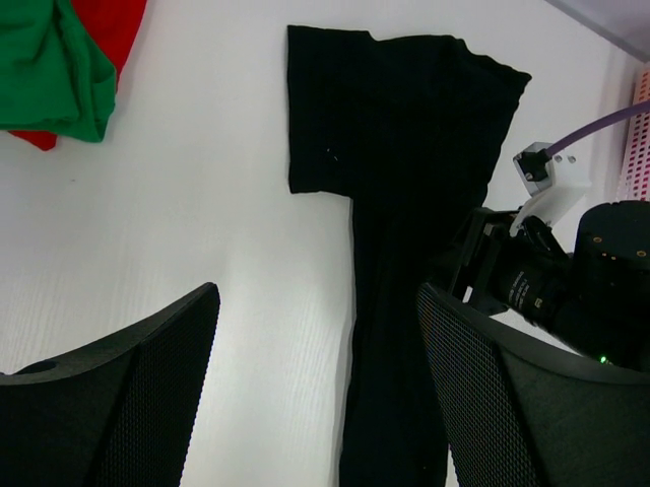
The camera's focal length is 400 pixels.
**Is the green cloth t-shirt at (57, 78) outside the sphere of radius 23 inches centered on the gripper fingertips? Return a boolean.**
False

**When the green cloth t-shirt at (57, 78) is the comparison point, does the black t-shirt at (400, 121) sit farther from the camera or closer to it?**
Farther.

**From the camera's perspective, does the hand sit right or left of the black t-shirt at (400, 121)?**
Left.

